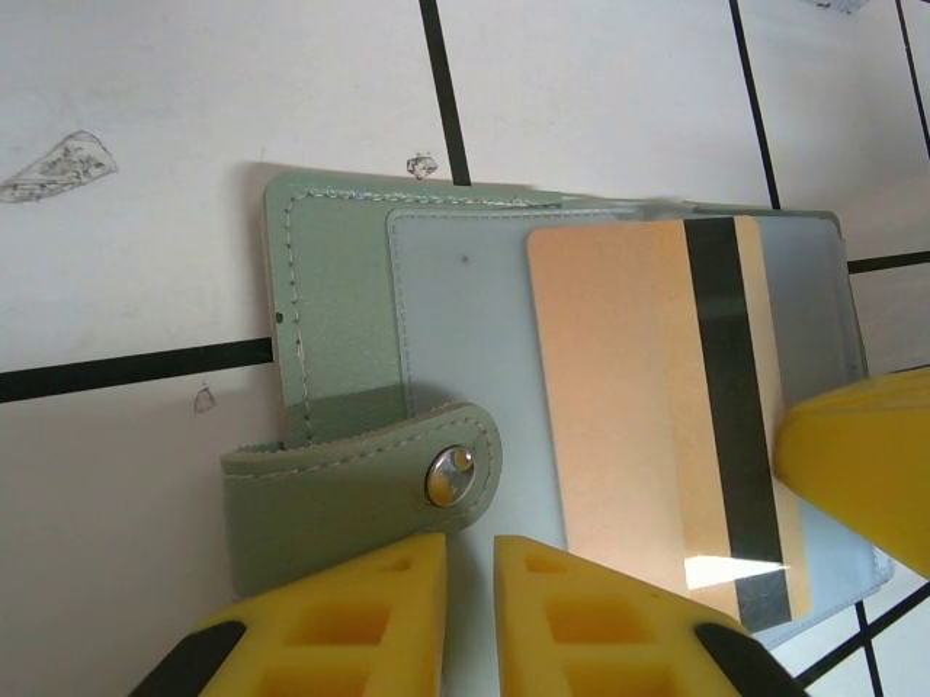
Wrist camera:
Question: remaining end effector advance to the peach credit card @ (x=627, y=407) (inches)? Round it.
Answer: Approximately 1 in.

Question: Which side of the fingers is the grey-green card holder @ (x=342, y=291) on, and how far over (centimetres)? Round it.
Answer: Close to 2 cm to the left.

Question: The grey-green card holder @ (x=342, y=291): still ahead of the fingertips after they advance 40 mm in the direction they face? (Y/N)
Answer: N.

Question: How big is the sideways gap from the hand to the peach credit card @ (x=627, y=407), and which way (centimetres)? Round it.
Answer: 3 cm to the right.

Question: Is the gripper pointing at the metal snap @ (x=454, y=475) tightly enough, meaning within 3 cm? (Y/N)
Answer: Y.

